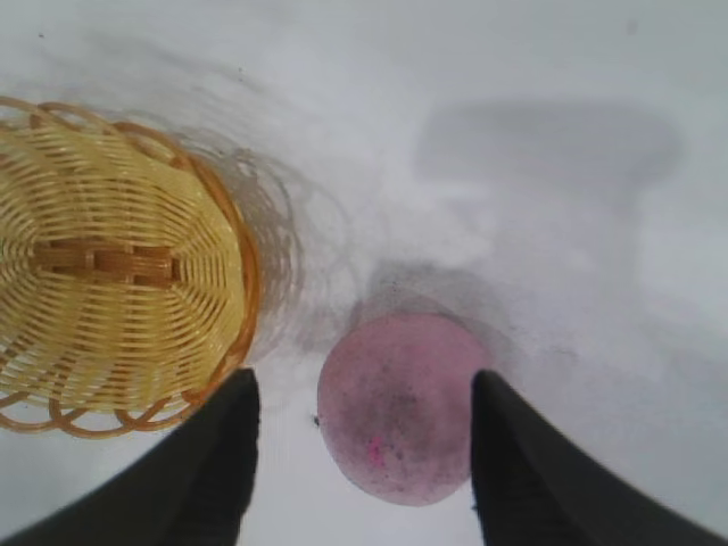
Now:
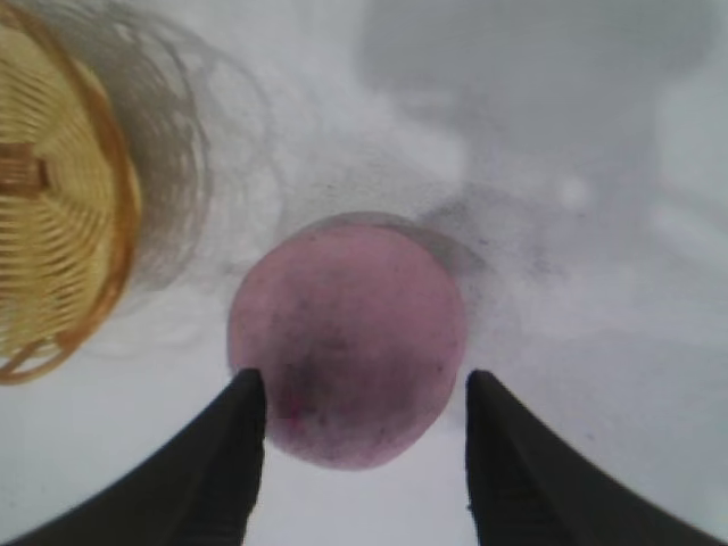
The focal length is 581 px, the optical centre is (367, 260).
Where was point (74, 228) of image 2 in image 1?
[196, 310]
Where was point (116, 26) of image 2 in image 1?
[239, 164]
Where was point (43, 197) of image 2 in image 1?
[174, 287]
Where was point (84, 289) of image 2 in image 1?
[204, 358]
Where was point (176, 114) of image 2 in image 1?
[279, 228]
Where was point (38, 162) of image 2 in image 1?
[172, 260]
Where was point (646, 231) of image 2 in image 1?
[635, 322]
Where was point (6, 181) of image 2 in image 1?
[144, 274]
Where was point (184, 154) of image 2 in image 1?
[283, 257]
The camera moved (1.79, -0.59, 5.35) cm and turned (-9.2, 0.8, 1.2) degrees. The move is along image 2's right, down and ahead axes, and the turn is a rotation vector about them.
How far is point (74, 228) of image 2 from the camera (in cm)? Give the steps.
Same point in image 1: (196, 310)
Lens distortion: small
Corrected for the turn = (196, 310) rotated by (9.2, -0.8, -1.2) degrees = (187, 220)
Shift in x = 187 - 74 = 113 px
Pixels from centre = 187 - 367 = -180 px
Depth = (focal length · move right - pixels from centre · move ahead) / shift = (581 · 1.79 - (-180) · 5.35) / 113 = (1039.99 - (-963)) / 113 = 2002.99 / 113 = 17.7 cm
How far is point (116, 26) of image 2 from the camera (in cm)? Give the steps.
Same point in image 1: (239, 164)
Lens distortion: small
Corrected for the turn = (239, 164) rotated by (9.2, -0.8, -1.2) degrees = (222, 67)
Shift in x = 222 - 116 = 106 px
Pixels from centre = 222 - 367 = -145 px
Depth = (focal length · move right - pixels from centre · move ahead) / shift = (581 · 1.79 - (-145) · 5.35) / 106 = (1039.99 - (-775.75)) / 106 = 1815.74 / 106 = 17.1 cm
